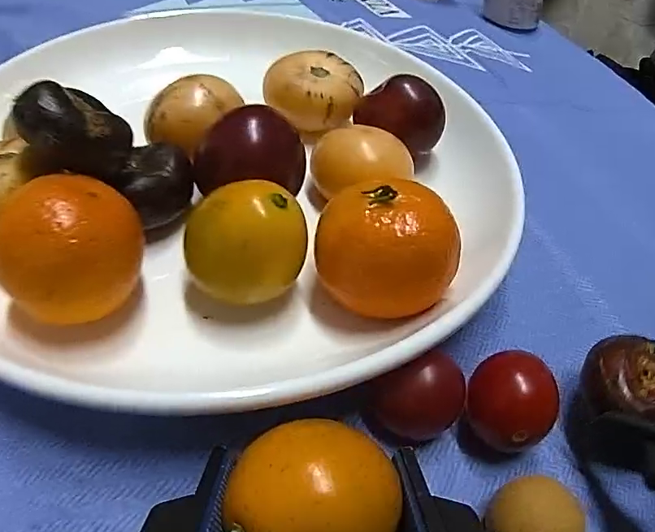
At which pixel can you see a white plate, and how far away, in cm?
(183, 359), 14.2 centimetres
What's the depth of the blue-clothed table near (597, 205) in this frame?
25.5 centimetres
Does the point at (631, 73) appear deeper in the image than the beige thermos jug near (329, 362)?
not in frame
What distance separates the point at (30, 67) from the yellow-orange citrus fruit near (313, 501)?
25.2 centimetres
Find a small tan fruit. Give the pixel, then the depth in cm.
(536, 519), 10.7 centimetres
